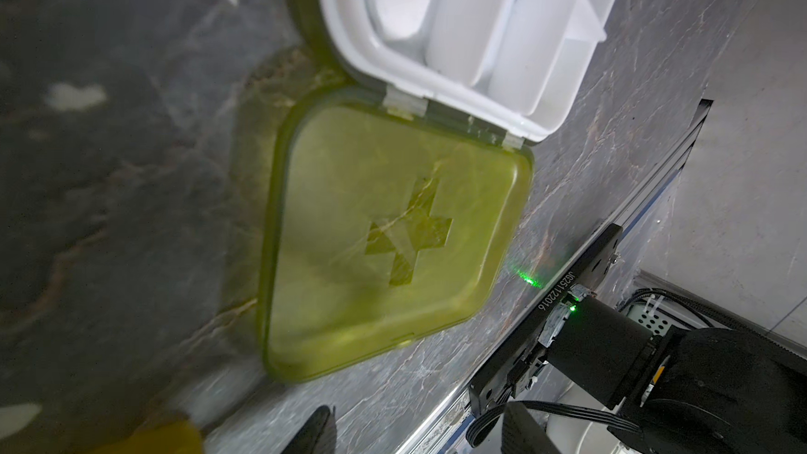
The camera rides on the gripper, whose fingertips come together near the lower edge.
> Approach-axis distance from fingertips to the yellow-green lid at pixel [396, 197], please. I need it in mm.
~25 mm
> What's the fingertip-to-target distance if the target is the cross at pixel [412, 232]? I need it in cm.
~5.6 cm
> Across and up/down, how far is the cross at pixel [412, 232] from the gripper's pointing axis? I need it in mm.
2 mm to the left / 47 mm up
